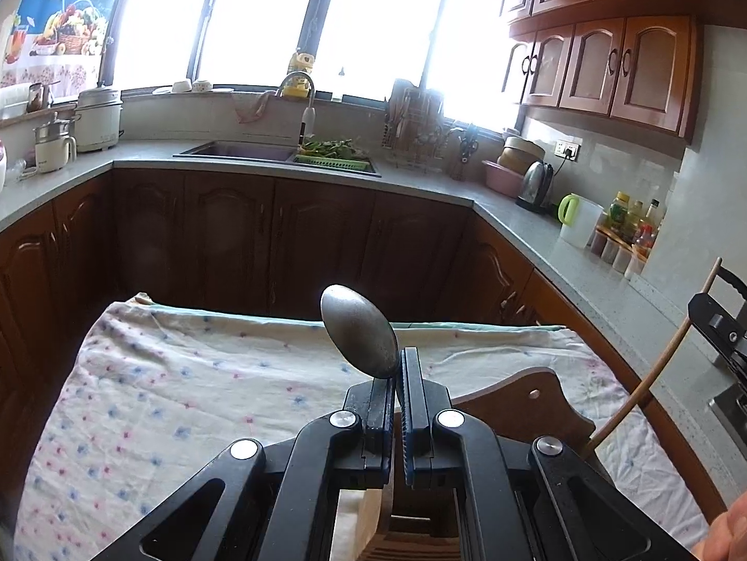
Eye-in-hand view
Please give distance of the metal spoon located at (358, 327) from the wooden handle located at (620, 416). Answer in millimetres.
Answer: ~164 millimetres.
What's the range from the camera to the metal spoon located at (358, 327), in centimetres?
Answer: ~10.0 centimetres.
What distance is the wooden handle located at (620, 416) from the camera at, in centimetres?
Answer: ~13.9 centimetres.
